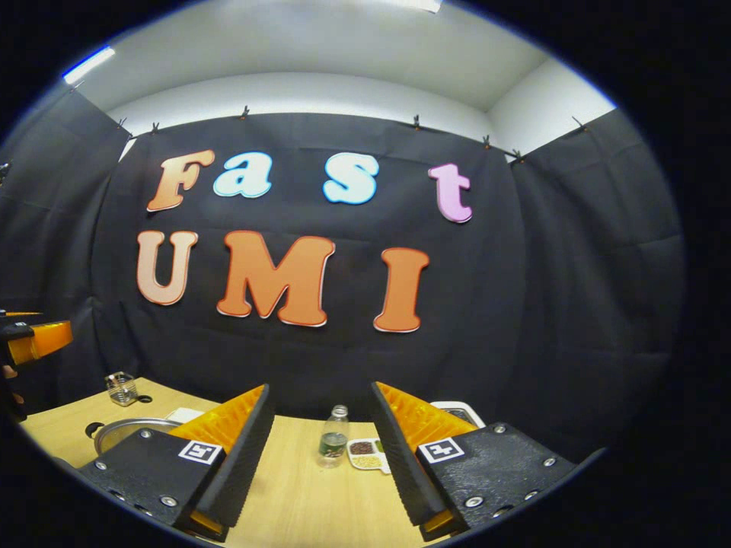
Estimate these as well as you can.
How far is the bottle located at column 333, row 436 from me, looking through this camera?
around 15.3in
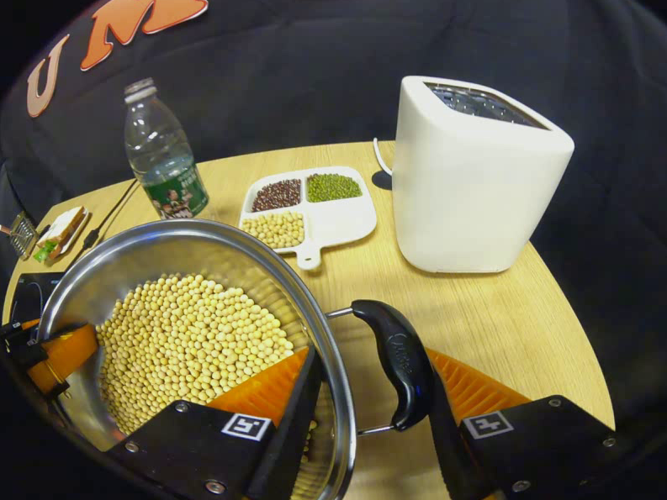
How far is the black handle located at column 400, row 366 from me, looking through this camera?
around 4.6in
